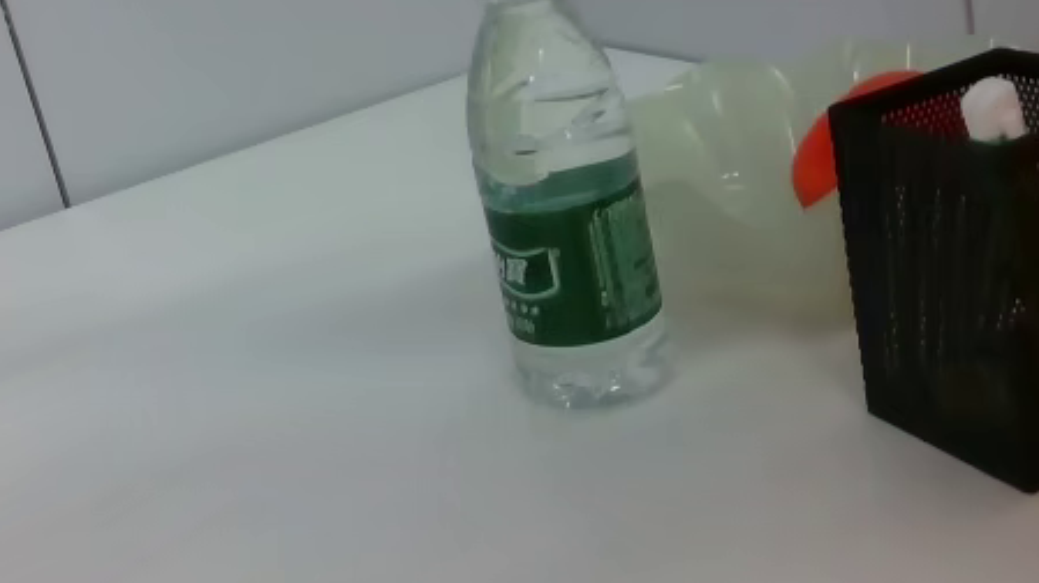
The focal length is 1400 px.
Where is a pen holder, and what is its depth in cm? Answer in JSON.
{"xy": [984, 251], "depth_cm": 40.9}
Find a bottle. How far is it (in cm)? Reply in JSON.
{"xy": [549, 116], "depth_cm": 49.9}
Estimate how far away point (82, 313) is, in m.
0.75
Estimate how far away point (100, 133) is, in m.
0.96
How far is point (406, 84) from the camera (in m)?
1.05
